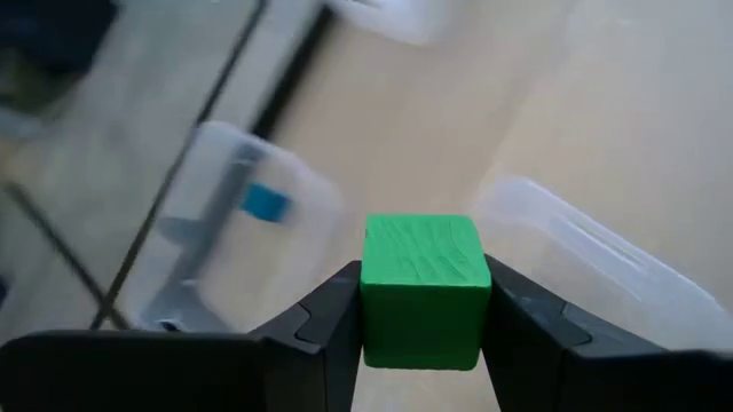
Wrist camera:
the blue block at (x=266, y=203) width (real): 44 millimeters
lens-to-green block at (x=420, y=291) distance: 83 millimeters
